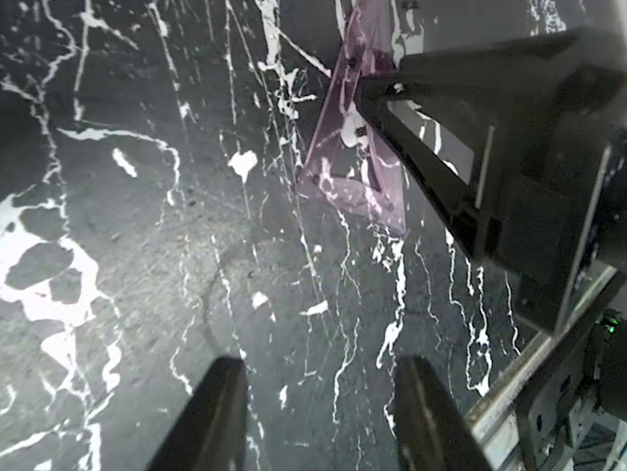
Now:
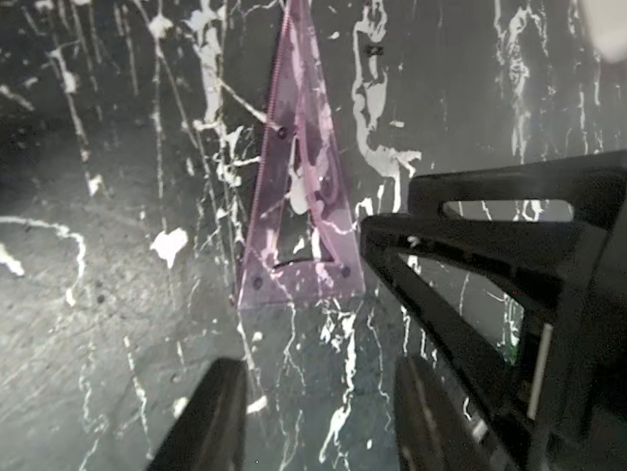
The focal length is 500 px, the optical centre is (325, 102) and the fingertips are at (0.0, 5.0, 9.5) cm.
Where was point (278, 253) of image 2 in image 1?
[332, 179]
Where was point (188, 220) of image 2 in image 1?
[257, 144]
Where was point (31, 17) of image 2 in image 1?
out of view
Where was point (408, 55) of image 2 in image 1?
[443, 10]
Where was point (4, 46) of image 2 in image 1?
out of view
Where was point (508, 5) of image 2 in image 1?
out of view
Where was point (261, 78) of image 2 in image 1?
[311, 28]
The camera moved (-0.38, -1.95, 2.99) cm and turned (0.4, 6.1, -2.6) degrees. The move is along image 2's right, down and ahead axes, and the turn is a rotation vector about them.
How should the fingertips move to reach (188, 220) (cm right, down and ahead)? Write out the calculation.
Match in image 1: (257, 144)
Lens distortion: small
Corrected for the turn = (257, 144) rotated by (-0.4, -6.1, 2.6) degrees = (200, 144)
Disparity in y = 144 - 220 = -76 px
Pixels from centre = 144 - 102 = 42 px
Depth = (focal length · move down - pixels from centre · move ahead) / disparity = (500 · (-1.95) - 42 · 2.99) / (-76) = (-975 - 125.58) / (-76) = -1100.58 / (-76) = 14.5 cm
Right of the camera ≈ -4.0 cm
Down from the camera ≈ 3.2 cm
Offset = (right, down, depth) - fingertips = (-4.0, 3.2, 14.5) - (0.0, 5.0, 9.5) = (-4.0, -1.8, 5.0) cm
Would closing now pinch that exact spot? no
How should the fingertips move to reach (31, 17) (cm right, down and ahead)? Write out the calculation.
Match in image 1: out of view, so can't triangulate
Estimated depth ≈ 12.2 cm
Right of the camera ≈ -7.2 cm
Down from the camera ≈ -1.9 cm
Offset = (right, down, depth) - fingertips = (-7.2, -1.9, 12.2) - (0.0, 5.0, 9.5) = (-7.2, -6.9, 2.7) cm
Would closing now pinch that exact spot? no
